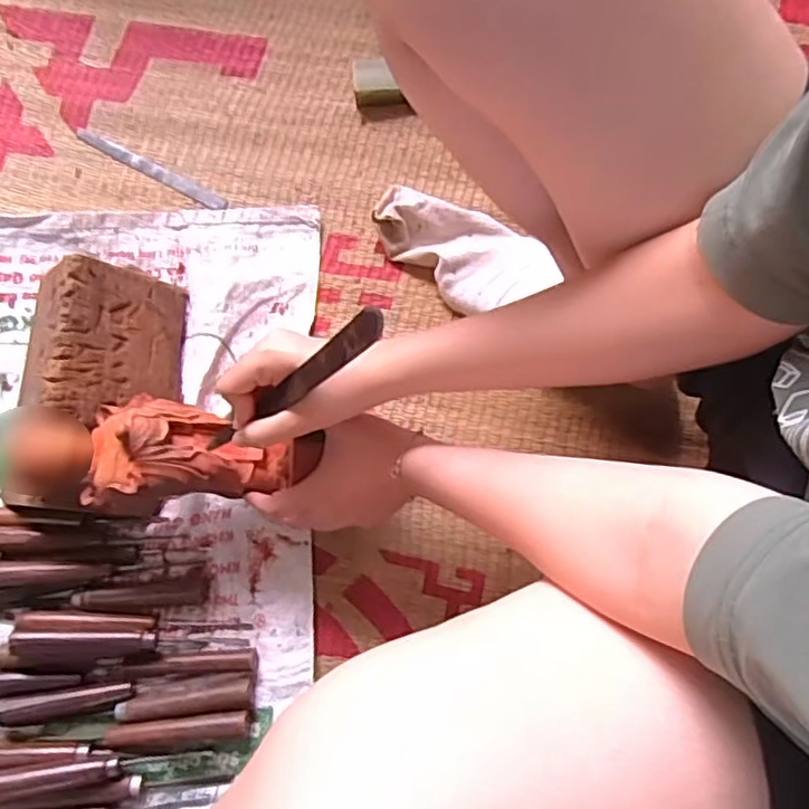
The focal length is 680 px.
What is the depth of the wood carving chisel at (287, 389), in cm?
45.6
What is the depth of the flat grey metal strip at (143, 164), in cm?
65.5
